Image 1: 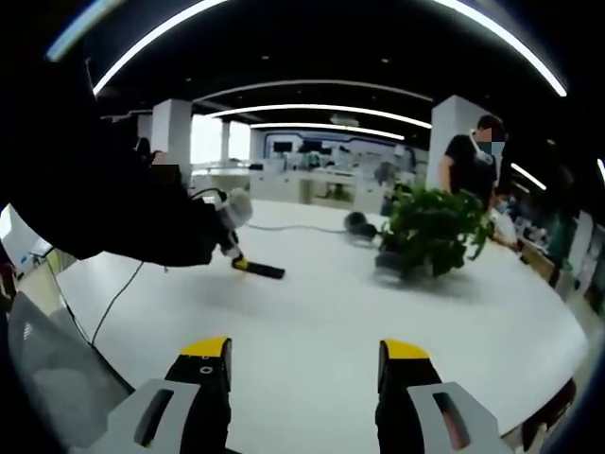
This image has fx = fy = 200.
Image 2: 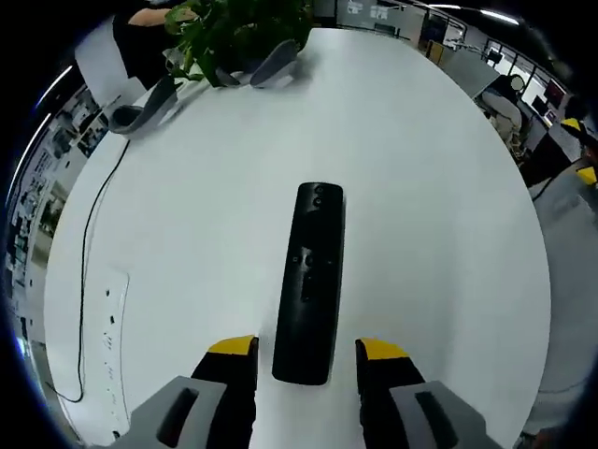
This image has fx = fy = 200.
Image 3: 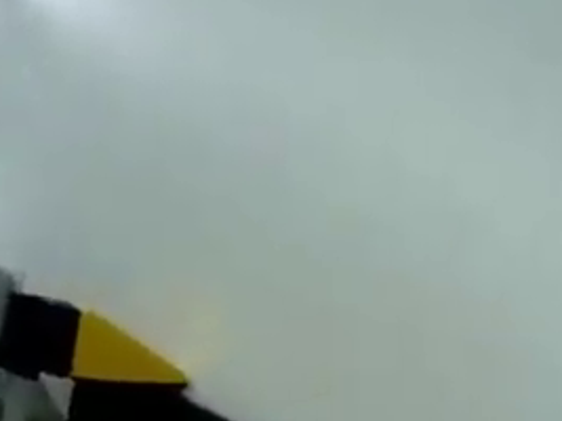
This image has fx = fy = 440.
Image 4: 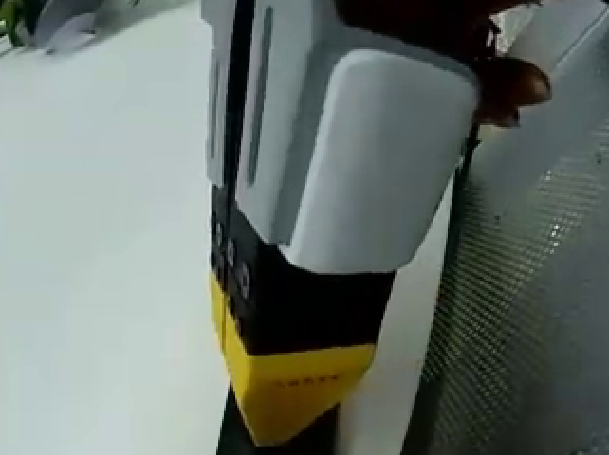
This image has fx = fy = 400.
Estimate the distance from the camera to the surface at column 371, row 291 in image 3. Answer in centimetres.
about 13.8 centimetres

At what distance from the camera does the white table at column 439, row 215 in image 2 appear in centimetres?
about 15.8 centimetres

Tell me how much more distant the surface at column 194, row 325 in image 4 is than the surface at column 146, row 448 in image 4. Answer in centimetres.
about 3.8 centimetres

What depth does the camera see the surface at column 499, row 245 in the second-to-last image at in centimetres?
about 12.8 centimetres

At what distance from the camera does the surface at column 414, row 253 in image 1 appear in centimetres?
about 46.4 centimetres

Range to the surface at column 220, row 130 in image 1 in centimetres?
about 425.9 centimetres

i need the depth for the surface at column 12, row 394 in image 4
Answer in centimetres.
about 12.2 centimetres

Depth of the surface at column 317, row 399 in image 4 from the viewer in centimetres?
about 7.9 centimetres

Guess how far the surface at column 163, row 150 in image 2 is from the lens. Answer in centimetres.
about 21.3 centimetres

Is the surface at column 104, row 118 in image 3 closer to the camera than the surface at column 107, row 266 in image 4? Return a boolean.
false

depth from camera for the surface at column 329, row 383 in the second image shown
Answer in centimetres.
about 11.3 centimetres

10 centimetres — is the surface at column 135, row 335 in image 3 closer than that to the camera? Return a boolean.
false

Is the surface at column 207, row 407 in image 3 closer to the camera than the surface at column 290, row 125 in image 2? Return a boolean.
true

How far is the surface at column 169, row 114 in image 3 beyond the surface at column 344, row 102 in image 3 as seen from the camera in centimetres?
about 3.5 centimetres

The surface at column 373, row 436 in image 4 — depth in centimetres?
about 12.6 centimetres

